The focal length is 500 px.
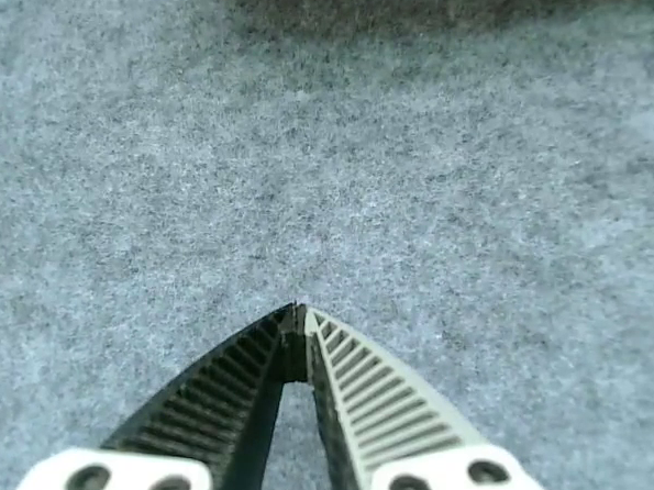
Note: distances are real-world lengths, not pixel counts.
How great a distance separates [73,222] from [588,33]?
5.71 inches

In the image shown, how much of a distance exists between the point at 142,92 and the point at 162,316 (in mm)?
61

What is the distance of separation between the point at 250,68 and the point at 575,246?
9.7 centimetres

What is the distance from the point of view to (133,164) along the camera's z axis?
0.134 meters

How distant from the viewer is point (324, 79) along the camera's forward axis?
133 millimetres

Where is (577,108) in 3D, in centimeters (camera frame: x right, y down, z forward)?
(6.5, -3.5, 13.0)

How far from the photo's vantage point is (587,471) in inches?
5.05

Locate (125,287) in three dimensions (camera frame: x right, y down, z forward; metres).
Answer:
(-0.054, 0.011, 0.133)

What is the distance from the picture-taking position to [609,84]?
130mm

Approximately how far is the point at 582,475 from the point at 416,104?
0.103 meters

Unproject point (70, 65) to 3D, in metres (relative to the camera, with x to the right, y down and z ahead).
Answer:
(-0.070, -0.049, 0.135)

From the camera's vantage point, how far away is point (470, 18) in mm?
131

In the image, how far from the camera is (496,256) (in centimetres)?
13.0

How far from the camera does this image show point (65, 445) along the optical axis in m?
0.132

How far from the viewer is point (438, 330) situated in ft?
0.428

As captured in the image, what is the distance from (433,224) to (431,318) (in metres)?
0.024

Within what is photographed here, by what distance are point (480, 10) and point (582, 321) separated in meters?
0.084

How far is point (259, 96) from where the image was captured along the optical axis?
133 mm
